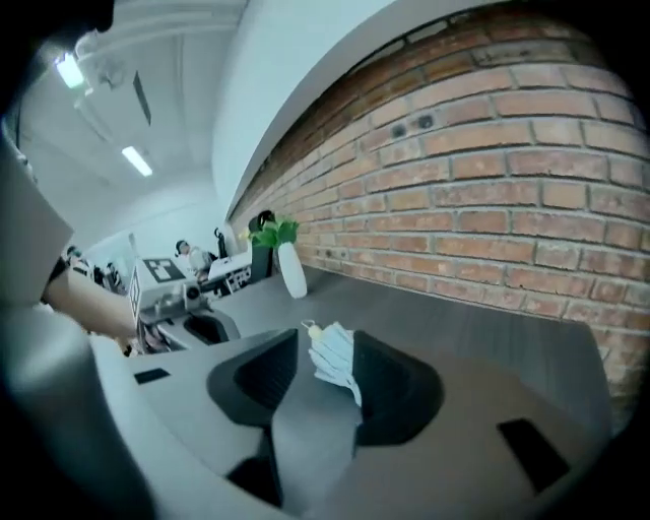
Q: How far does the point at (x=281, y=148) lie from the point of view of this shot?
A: About 0.730 m from the camera.
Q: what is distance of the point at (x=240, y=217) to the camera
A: The point at (x=240, y=217) sits about 2.293 m away.
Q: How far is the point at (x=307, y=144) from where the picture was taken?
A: It's about 0.576 m away.
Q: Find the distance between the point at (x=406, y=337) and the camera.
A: 0.290 m or so.
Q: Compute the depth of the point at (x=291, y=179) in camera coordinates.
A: I'd say 0.757 m.
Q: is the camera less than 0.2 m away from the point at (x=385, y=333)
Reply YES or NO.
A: NO
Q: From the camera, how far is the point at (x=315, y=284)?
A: About 0.643 m from the camera.
